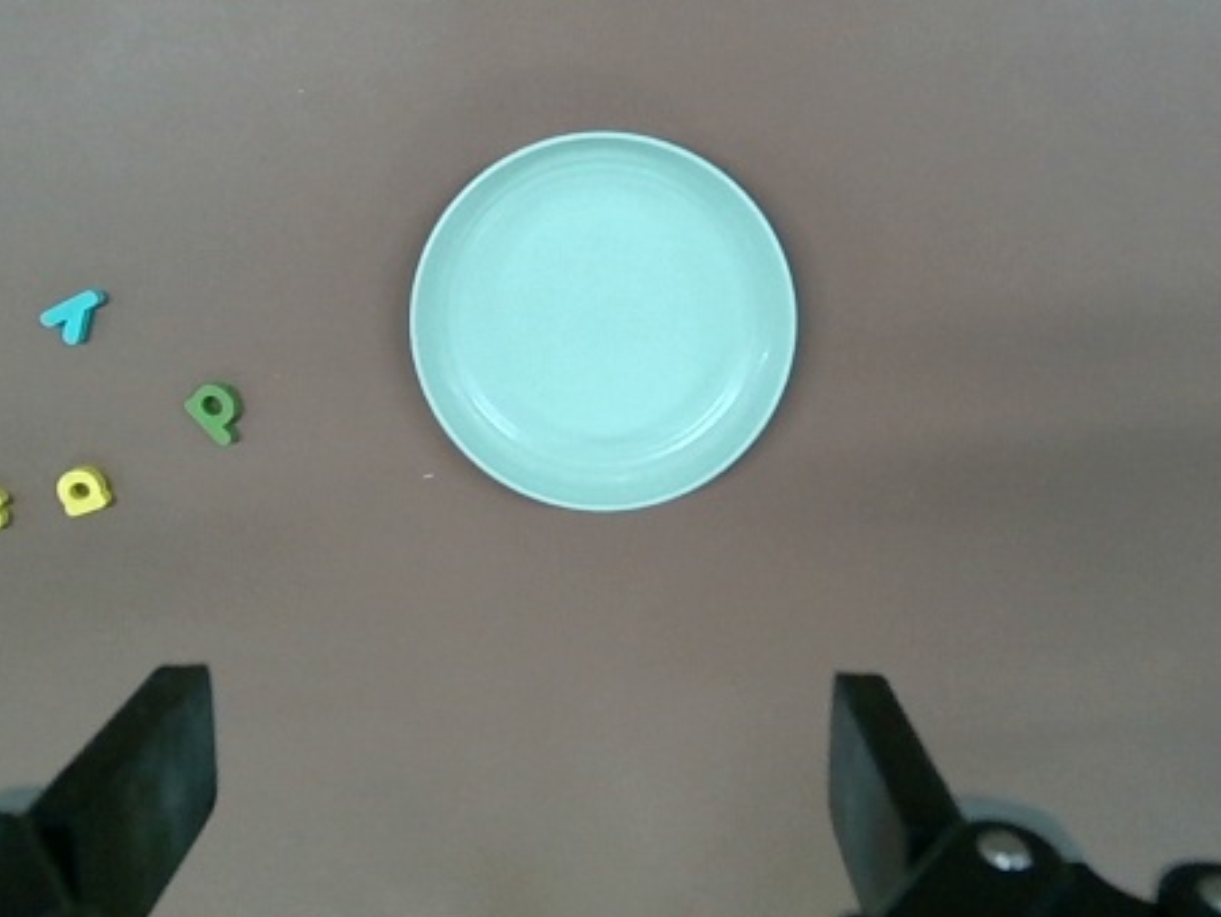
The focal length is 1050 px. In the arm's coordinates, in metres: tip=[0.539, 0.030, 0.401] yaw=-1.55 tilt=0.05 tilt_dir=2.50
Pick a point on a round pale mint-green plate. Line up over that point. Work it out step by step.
Round pale mint-green plate: at (603, 283)
Where the gripper would land: (598, 306)
Offset right in the image ≈ 0.003 m
Offset up in the image ≈ 0.012 m
Image right, in the arm's axes = (cos(yaw), sin(yaw)) = (cos(-1.55), sin(-1.55)) = (0.021, -1.000)
Image up, in the arm's axes = (-sin(yaw), cos(yaw)) = (1.000, 0.021)
Move = offset right · image right + offset up · image up = 0.003 · (0.021, -1.000) + 0.012 · (1.000, 0.021) = (0.012, -0.003) m
Goal = tip + move = (0.539, 0.030) + (0.012, -0.003) = (0.551, 0.027) m
Length of the move = √(0.012² + (-0.003)²) = 0.012 m
Lined up to begin with (within 0.02 m)? 0.012 < 0.02, so yes
